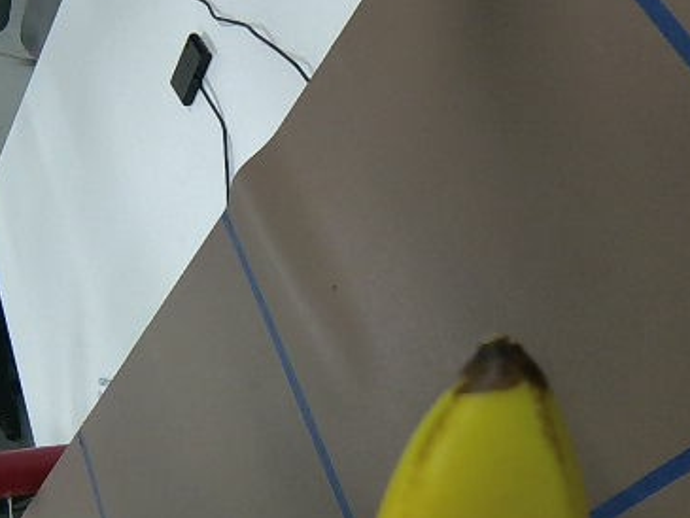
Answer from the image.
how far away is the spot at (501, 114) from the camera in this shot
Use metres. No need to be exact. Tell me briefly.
In this image, the depth of the spot at (501, 114) is roughly 0.55 m.
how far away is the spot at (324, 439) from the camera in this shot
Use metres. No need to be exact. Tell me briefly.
In this image, the depth of the spot at (324, 439) is roughly 0.68 m.
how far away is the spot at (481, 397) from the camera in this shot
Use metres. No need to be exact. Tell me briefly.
In this image, the depth of the spot at (481, 397) is roughly 0.12 m.
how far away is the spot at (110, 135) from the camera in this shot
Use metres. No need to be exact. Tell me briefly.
In this image, the depth of the spot at (110, 135) is roughly 1.25 m.
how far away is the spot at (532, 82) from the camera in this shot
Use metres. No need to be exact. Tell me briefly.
In this image, the depth of the spot at (532, 82) is roughly 0.53 m.
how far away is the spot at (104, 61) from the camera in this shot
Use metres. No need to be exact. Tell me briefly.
In this image, the depth of the spot at (104, 61) is roughly 1.26 m.
